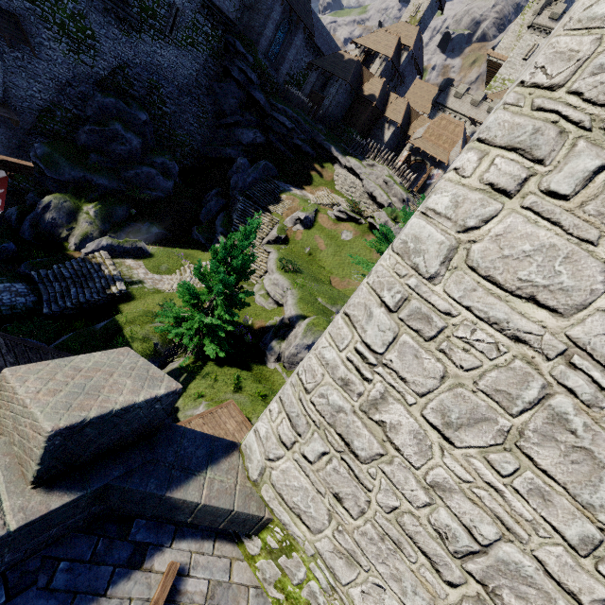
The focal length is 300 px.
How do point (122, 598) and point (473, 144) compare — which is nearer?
point (473, 144)

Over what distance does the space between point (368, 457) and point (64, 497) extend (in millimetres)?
3173

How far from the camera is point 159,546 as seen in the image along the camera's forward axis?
4.04 m

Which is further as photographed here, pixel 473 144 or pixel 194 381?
pixel 194 381

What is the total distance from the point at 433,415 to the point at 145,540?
408 centimetres

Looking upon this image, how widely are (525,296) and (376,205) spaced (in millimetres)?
34255

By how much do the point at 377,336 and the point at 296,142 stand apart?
36.4 meters

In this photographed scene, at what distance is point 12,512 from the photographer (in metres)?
2.82

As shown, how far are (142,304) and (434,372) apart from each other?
1922cm

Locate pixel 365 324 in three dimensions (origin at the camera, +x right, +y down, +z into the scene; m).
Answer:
(0.68, 0.24, 3.27)

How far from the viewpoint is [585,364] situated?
228 cm

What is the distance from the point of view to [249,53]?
2936 cm

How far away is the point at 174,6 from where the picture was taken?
24.2 meters

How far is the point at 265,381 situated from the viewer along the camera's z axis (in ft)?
50.6

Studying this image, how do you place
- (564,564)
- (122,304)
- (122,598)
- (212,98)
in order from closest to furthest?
(564,564) → (122,598) → (122,304) → (212,98)

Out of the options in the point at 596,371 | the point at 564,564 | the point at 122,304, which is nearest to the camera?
the point at 596,371

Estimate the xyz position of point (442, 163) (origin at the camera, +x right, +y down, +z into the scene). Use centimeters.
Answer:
(1737, -1726, 3744)

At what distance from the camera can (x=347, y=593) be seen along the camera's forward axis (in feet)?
11.6

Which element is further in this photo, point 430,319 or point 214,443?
point 214,443

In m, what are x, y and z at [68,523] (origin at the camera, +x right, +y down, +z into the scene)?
(-2.67, 2.52, 3.45)

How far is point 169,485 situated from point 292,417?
1.71 metres

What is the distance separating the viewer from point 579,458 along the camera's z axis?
2334 millimetres

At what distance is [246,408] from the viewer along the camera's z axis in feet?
42.6
